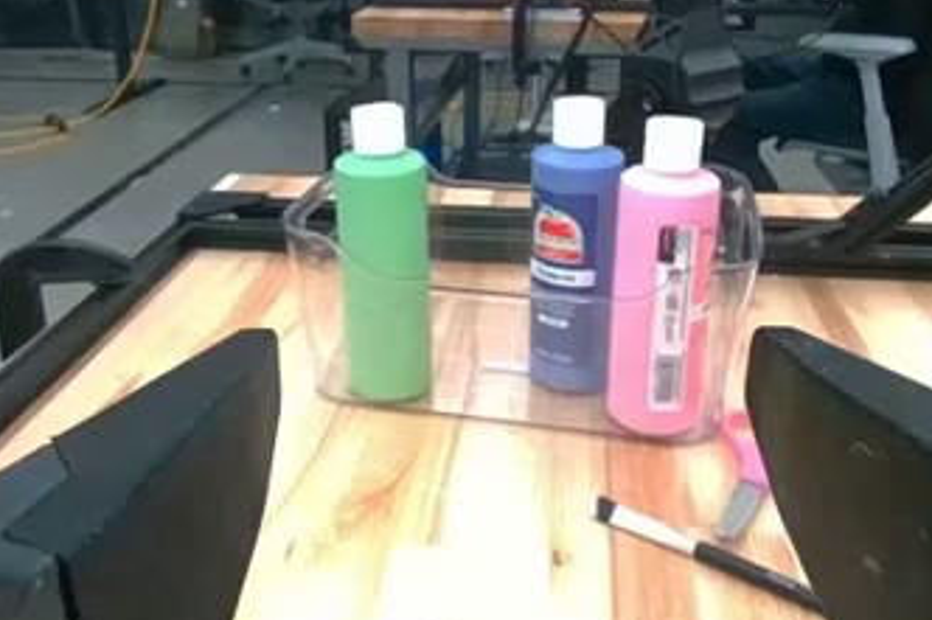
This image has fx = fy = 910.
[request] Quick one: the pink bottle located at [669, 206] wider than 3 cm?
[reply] Yep
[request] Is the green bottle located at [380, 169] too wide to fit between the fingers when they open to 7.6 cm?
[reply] Nope
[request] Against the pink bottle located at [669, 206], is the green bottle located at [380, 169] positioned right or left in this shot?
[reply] Left
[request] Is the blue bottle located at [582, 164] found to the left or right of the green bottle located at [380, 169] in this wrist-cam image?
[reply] Right
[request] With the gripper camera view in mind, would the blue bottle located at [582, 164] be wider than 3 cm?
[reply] Yep
